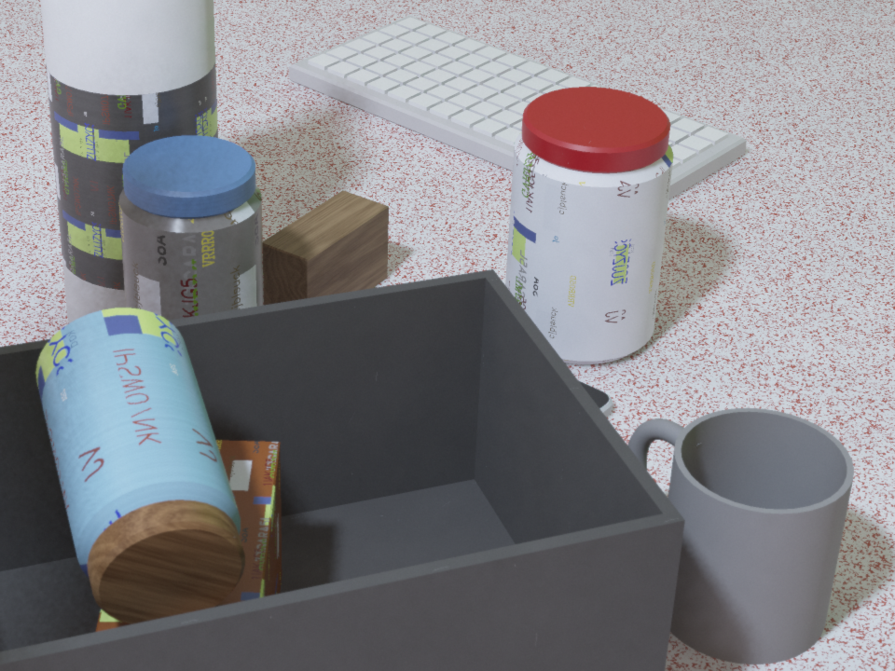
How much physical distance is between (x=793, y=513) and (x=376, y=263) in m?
0.371

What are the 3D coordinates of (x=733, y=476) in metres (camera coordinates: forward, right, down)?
(0.858, 0.133, 0.066)

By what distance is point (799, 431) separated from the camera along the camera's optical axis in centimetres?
83.6

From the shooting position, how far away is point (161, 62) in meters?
0.929

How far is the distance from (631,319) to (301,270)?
183 millimetres

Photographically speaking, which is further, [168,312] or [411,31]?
[411,31]

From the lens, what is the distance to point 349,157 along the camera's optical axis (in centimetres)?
122.5

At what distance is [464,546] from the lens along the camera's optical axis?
878 millimetres

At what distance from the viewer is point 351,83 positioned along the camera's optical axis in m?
1.290

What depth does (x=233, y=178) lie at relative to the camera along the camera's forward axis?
91.0 centimetres

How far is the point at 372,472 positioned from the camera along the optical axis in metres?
0.898

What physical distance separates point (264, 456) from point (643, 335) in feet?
0.970

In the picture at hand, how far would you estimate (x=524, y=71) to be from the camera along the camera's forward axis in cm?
131.2

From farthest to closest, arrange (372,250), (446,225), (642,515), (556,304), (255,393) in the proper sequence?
(446,225), (372,250), (556,304), (255,393), (642,515)

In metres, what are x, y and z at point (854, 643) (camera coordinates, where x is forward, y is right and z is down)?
(0.835, 0.184, 0.139)

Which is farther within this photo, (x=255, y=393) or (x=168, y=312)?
(x=168, y=312)

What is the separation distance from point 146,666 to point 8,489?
0.666ft
